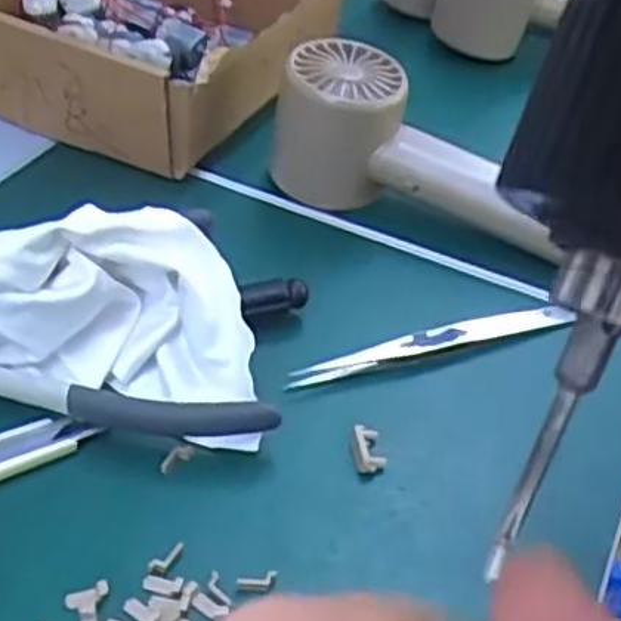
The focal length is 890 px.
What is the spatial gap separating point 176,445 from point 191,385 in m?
0.031

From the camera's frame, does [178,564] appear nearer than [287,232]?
Yes

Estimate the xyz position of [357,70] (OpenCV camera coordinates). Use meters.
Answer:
(0.021, -0.106, 0.393)

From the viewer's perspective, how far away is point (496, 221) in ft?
1.254

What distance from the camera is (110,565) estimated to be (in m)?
0.272

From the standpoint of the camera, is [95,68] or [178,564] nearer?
[178,564]

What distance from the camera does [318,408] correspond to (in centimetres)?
32.4

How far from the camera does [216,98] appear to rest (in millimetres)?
399

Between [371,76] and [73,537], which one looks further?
[371,76]

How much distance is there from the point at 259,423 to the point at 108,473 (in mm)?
53

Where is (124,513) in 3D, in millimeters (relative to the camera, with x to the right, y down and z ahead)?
(-59, 65, 287)

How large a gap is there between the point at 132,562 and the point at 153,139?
8.20 inches

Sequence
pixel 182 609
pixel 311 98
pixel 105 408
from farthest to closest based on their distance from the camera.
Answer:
pixel 311 98, pixel 105 408, pixel 182 609

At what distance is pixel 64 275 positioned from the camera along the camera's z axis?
315 millimetres

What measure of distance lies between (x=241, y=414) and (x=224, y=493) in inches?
1.05

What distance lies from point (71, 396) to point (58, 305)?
3.2cm

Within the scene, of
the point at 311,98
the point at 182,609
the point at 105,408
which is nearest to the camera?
the point at 182,609

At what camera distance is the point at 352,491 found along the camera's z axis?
301 mm

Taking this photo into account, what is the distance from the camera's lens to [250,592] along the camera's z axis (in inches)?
10.54

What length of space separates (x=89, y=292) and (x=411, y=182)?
0.511ft

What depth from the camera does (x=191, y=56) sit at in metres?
0.461

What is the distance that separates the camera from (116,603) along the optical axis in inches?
10.34

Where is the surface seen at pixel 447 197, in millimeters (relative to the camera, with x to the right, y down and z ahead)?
(60, -50, 391)
